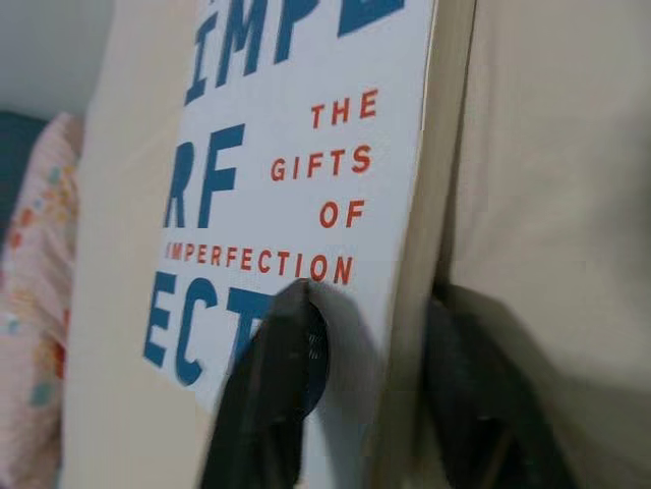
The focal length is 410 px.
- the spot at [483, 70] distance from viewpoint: 9.3 centimetres
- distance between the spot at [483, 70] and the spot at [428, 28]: 1.6 centimetres
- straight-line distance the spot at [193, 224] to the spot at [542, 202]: 14.1 centimetres
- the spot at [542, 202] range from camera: 8.6 centimetres
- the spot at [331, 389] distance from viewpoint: 9.9 centimetres
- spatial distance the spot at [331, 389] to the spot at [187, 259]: 10.8 centimetres
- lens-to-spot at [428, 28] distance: 9.0 centimetres
